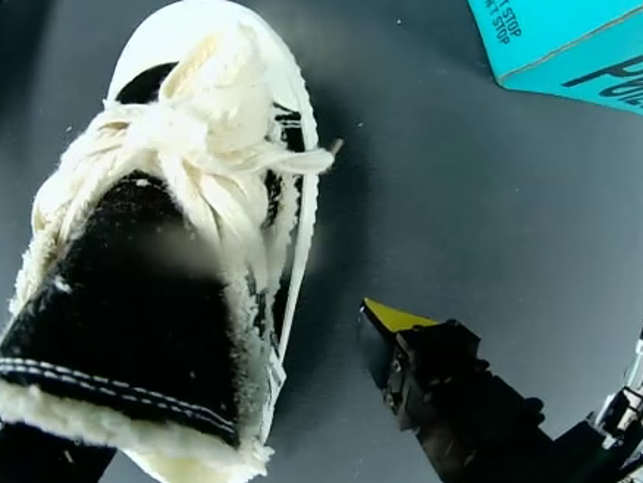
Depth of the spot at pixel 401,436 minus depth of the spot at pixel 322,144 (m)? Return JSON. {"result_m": 0.039}
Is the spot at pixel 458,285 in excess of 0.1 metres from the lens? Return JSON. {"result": true}
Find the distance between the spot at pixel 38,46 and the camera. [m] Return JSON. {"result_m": 0.112}
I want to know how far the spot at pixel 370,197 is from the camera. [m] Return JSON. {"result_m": 0.164}
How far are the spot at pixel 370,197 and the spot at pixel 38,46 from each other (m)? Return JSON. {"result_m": 0.248}
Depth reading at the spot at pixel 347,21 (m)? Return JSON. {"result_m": 0.148}
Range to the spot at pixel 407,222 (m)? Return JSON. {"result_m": 0.169}
